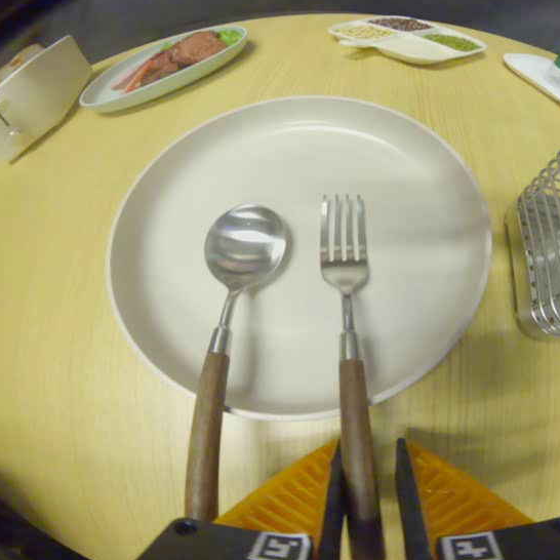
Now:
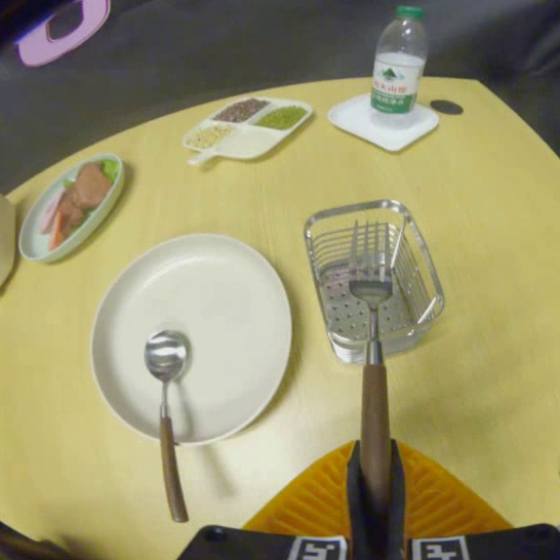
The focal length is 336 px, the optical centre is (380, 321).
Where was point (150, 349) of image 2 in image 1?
[223, 227]
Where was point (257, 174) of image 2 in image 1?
[418, 78]
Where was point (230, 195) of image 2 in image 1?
[387, 86]
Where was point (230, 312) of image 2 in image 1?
[370, 210]
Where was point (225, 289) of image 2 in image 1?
[370, 179]
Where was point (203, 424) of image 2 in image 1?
[275, 376]
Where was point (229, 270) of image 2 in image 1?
[382, 157]
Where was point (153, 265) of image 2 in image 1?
[266, 122]
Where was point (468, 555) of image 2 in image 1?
on the gripper
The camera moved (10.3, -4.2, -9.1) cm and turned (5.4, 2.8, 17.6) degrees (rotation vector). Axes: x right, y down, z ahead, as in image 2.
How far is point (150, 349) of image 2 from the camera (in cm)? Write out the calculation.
Same point in image 1: (223, 227)
Lens distortion: too large to triangulate
Depth by eye: about 26.0 cm
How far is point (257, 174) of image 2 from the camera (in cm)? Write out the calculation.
Same point in image 1: (418, 78)
Lens distortion: too large to triangulate
Depth by eye: about 36.3 cm
